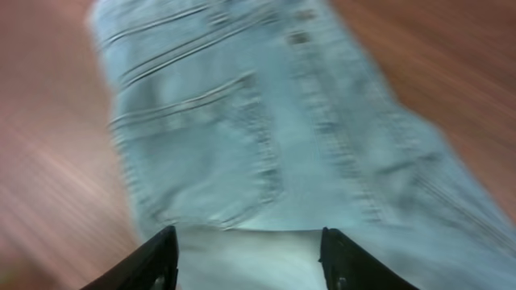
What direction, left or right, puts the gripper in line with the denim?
Right.
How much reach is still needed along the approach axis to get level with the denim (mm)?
150 mm.
